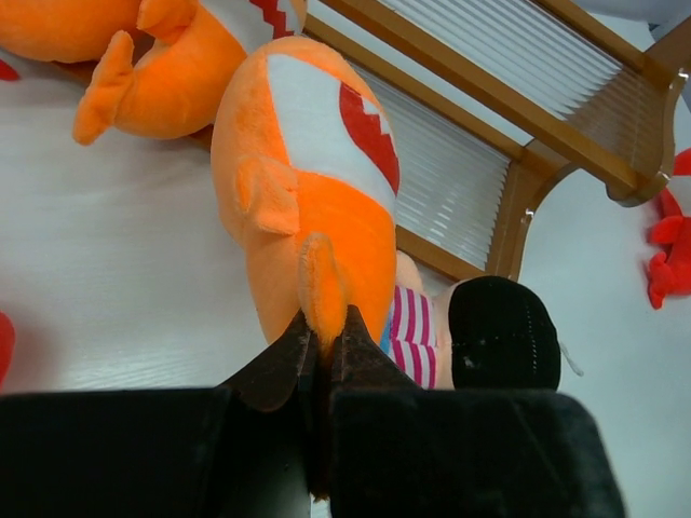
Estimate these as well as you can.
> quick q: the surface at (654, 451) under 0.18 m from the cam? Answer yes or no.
no
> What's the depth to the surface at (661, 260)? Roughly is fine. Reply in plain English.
It's 0.48 m away.
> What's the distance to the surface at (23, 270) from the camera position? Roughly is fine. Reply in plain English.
Somewhere near 0.27 m.
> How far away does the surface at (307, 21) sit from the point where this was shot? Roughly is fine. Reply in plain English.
Around 0.41 m.
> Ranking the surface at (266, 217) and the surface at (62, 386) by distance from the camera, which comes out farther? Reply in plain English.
The farther one is the surface at (62, 386).
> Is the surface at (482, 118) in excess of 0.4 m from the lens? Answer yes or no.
yes
